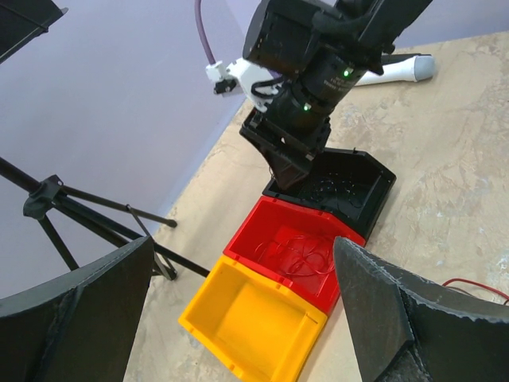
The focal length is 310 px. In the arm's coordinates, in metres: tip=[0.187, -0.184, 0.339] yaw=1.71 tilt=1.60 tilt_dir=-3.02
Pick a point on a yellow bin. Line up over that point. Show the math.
Yellow bin: at (254, 322)
Spot straight below the gripper: below the picture
Gap right in the picture ≈ -0.168 m
Gap up in the picture ≈ 0.101 m
Picture right, in the arm's axes = (cos(yaw), sin(yaw)) = (cos(1.71), sin(1.71)) = (-0.139, 0.990)
Picture up, in the arm's axes = (-sin(yaw), cos(yaw)) = (-0.990, -0.139)
Move = gap right × picture right + gap up × picture up = -0.168 × (-0.139, 0.990) + 0.101 × (-0.990, -0.139) = (-0.077, -0.180) m
Goal = tip + move = (0.187, -0.184) + (-0.077, -0.180) = (0.110, -0.364) m
Length of the move = √((-0.077)² + (-0.180)²) = 0.196 m
Lined up before the move (within 0.02 m)? 0.196 ≥ 0.02, so no
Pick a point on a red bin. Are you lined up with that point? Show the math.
Red bin: at (274, 219)
Spot straight below the gripper: below the picture
Gap right in the picture ≈ -0.111 m
Gap up in the picture ≈ 0.264 m
Picture right, in the arm's axes = (cos(yaw), sin(yaw)) = (cos(1.71), sin(1.71)) = (-0.139, 0.990)
Picture up, in the arm's axes = (-sin(yaw), cos(yaw)) = (-0.990, -0.139)
Move = gap right × picture right + gap up × picture up = -0.111 × (-0.139, 0.990) + 0.264 × (-0.990, -0.139) = (-0.246, -0.147) m
Goal = tip + move = (0.187, -0.184) + (-0.246, -0.147) = (-0.059, -0.331) m
Length of the move = √((-0.246)² + (-0.147)²) = 0.287 m
Lined up (within 0.02 m)? 0.287 ≥ 0.02, so no
